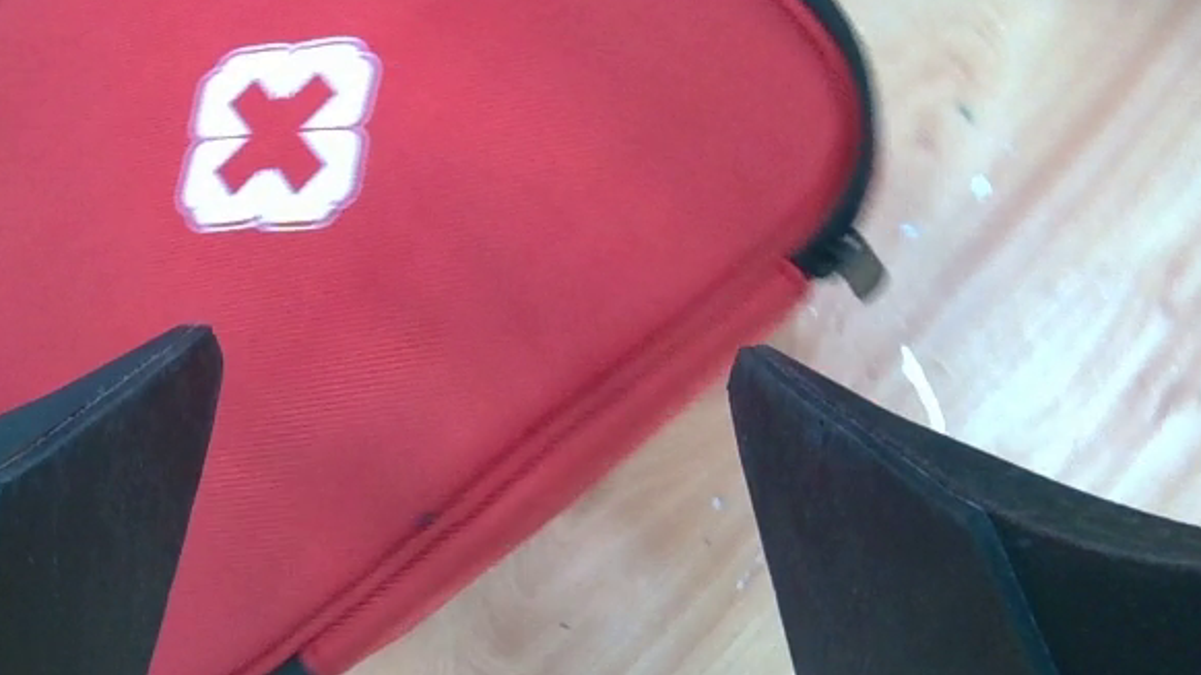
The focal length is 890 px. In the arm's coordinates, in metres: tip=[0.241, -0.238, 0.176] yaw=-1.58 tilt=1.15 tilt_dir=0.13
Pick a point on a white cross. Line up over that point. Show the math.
White cross: pixel (283, 135)
Spot straight below the gripper: (559, 392)
Offset right in the picture ≈ -0.075 m
Offset up in the picture ≈ 0.069 m
Picture right, in the arm's axes = (cos(yaw), sin(yaw)) = (cos(-1.58), sin(-1.58)) = (-0.009, -1.000)
Picture up, in the arm's axes = (-sin(yaw), cos(yaw)) = (1.000, -0.009)
Move = offset right × picture right + offset up × picture up = -0.075 × (-0.009, -1.000) + 0.069 × (1.000, -0.009) = (0.070, 0.074) m
Target = tip + move = (0.241, -0.238) + (0.070, 0.074) = (0.311, -0.164) m
Distance to move = √(0.070² + 0.074²) = 0.102 m
Lined up before the move (within 0.02 m)? 0.102 ≥ 0.02, so no
